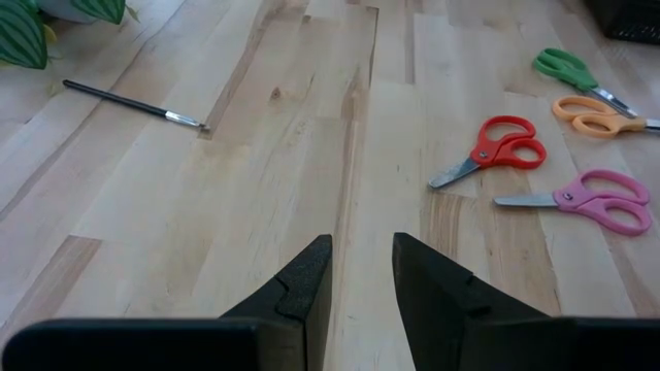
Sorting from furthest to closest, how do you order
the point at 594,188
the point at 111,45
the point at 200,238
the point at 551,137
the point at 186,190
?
the point at 111,45, the point at 551,137, the point at 594,188, the point at 186,190, the point at 200,238

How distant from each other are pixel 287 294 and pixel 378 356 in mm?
130

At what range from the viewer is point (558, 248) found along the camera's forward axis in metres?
0.221

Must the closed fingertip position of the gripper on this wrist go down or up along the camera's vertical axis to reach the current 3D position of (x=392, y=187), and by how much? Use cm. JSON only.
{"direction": "up", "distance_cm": 2.0}

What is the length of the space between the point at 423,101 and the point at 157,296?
25.9 cm

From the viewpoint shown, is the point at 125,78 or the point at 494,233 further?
the point at 125,78

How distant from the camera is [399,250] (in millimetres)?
94

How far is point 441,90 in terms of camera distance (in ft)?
1.048

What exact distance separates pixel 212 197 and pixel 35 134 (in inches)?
5.99

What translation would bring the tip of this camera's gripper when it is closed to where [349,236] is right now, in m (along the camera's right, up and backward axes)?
(0.000, -0.012, -0.106)

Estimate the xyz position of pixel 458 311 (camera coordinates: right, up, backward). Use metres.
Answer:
(0.023, -0.022, -0.060)

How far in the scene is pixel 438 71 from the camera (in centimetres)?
33.9

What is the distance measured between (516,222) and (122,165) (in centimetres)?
28.2

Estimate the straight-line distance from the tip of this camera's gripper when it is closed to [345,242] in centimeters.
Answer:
10.4

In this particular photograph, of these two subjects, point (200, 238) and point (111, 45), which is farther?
point (111, 45)

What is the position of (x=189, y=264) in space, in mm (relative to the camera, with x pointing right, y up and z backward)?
(-85, -45, -196)

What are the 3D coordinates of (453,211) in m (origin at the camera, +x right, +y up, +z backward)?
(0.084, -0.016, -0.233)

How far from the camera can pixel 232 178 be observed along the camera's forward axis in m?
0.237

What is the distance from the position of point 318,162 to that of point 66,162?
0.180m

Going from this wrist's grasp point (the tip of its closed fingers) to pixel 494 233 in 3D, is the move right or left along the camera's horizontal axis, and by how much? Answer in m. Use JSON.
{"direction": "right", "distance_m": 0.099}

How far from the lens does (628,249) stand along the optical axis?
0.736 feet

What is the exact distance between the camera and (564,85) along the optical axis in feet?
1.114

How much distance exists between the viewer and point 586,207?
23.6 centimetres

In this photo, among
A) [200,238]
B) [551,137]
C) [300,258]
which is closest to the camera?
[300,258]

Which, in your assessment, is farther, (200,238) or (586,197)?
(586,197)

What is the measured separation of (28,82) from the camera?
0.284m

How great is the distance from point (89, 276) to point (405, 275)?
0.616 ft
